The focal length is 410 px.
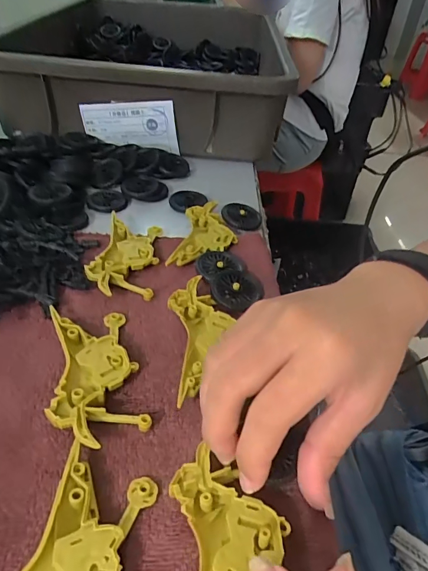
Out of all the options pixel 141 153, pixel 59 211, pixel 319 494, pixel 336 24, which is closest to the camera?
pixel 319 494

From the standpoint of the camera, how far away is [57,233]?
0.342 m

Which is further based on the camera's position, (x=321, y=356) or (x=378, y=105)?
(x=378, y=105)

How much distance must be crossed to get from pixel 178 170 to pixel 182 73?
0.322ft

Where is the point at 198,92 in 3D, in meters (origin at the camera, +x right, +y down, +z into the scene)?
(-0.017, -0.208, 0.439)

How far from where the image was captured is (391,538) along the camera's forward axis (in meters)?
0.311

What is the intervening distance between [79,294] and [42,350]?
5.4 centimetres

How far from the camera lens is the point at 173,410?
23.3cm

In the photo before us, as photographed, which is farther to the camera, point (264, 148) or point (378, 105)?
point (378, 105)

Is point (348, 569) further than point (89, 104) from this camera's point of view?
No

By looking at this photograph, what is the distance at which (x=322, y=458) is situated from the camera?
0.641 feet

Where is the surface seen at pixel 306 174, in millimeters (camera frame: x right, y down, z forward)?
(291, -350, 1284)

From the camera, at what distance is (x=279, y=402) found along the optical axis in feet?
0.559

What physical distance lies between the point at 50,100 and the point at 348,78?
91.9 centimetres

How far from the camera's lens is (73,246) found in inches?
13.14

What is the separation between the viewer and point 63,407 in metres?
0.221

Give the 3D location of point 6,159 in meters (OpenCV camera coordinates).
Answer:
(-0.200, -0.121, 0.392)

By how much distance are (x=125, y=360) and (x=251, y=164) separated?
34.0cm

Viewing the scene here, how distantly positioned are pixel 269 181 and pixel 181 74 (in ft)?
2.750

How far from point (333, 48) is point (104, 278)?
0.991 meters

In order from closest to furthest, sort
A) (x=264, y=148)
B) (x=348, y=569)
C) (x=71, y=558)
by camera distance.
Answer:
(x=348, y=569) → (x=71, y=558) → (x=264, y=148)

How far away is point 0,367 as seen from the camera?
248mm

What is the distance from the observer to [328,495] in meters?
0.193
